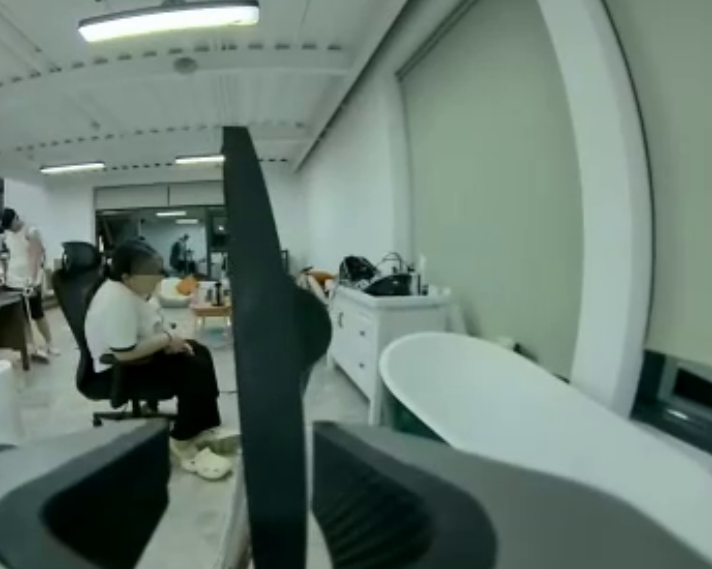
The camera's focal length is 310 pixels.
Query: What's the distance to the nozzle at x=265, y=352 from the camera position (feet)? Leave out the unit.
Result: 0.5
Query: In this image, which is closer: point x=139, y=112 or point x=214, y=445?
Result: point x=214, y=445
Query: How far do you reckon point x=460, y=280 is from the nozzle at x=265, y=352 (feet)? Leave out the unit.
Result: 6.9
